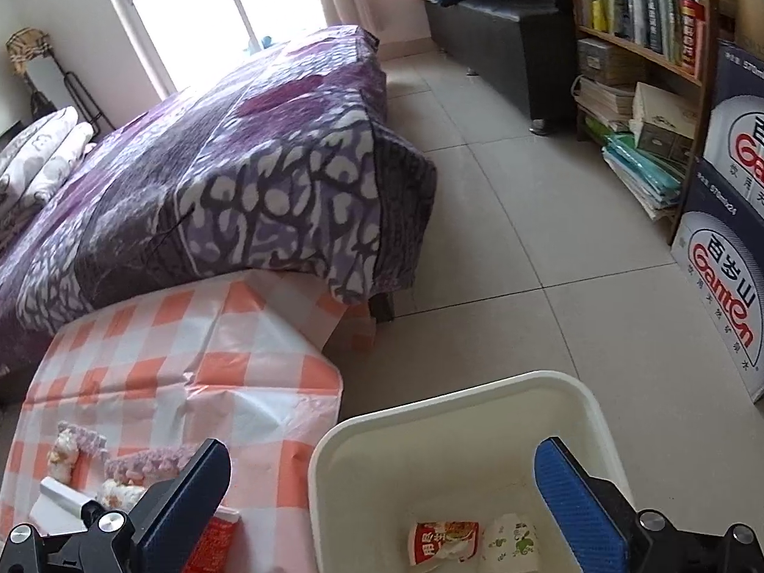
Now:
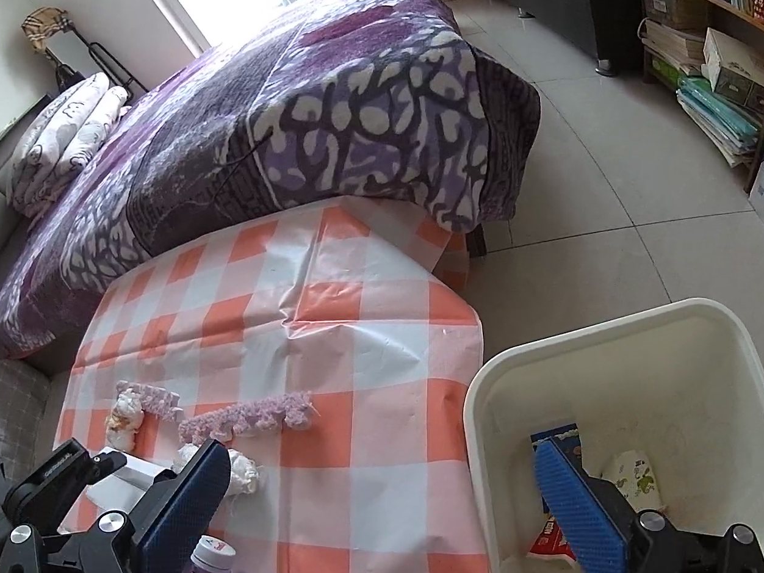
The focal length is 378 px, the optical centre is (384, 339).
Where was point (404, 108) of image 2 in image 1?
[302, 192]
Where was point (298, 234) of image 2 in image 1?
[208, 305]
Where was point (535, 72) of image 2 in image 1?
[471, 133]
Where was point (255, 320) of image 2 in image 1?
[165, 381]
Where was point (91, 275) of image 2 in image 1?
[43, 318]
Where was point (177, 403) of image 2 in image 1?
[104, 444]
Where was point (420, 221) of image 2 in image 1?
[320, 293]
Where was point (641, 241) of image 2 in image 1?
[547, 302]
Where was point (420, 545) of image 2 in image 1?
out of view
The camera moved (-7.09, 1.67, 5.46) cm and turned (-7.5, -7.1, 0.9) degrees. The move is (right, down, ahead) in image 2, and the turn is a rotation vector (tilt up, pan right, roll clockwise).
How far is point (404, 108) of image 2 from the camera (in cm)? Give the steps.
Same point in image 1: (302, 192)
Lens distortion: too large to triangulate
Depth by eye ≈ 34.6 cm
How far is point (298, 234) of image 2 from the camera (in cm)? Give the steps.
Same point in image 1: (208, 305)
Lens distortion: too large to triangulate
Depth by eye ≈ 38.2 cm
